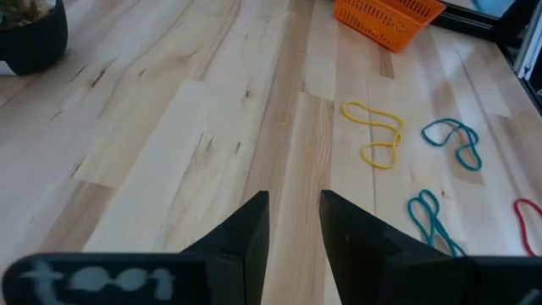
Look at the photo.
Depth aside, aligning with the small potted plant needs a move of 220 mm to the left and 87 mm up.
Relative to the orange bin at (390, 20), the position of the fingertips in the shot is lower.
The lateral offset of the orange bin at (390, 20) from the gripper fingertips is 164 mm to the right.
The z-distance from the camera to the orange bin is 405 mm.
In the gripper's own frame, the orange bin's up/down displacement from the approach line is 105 mm up.
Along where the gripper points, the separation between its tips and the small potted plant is 167 mm.
